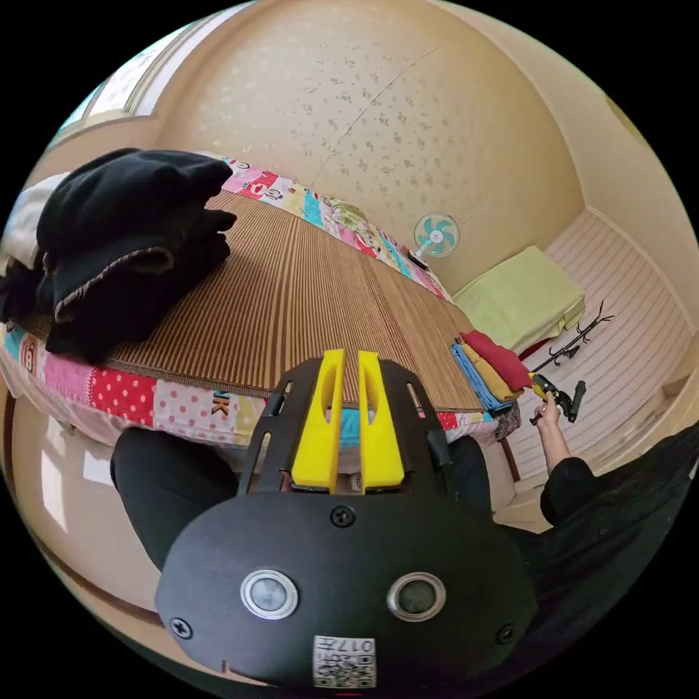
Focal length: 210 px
> How far away from the viewer does the spot at pixel <318, 258> sit? Answer in a sentence.
The image puts the spot at pixel <318, 258> at a depth of 671 millimeters.
> What's the spatial distance between the spot at pixel <319, 210> and the spot at pixel <246, 191>? Answer in a sentence.
The straight-line distance between the spot at pixel <319, 210> and the spot at pixel <246, 191> is 461 millimeters.
> Check whether the spot at pixel <191, 302> lies at a greater depth than the spot at pixel <246, 191>.
no
> At what distance from the camera does the spot at pixel <475, 415> appear? Answer in a sentence.
The camera sees the spot at pixel <475, 415> at a depth of 674 millimeters.
> distance the spot at pixel <191, 302> and the spot at pixel <475, 415>
Answer in a sentence.
From the spot at pixel <191, 302> to the spot at pixel <475, 415> it is 896 millimeters.
> If you measured from the camera, would the spot at pixel <319, 210> or the spot at pixel <258, 337> be closer? Answer in a sentence.
Between the spot at pixel <319, 210> and the spot at pixel <258, 337>, the lens is nearest to the spot at pixel <258, 337>.
> Looking at this photo, what's the depth of the spot at pixel <223, 282>? Answer in a sentence.
The camera is separated from the spot at pixel <223, 282> by 362 millimeters.
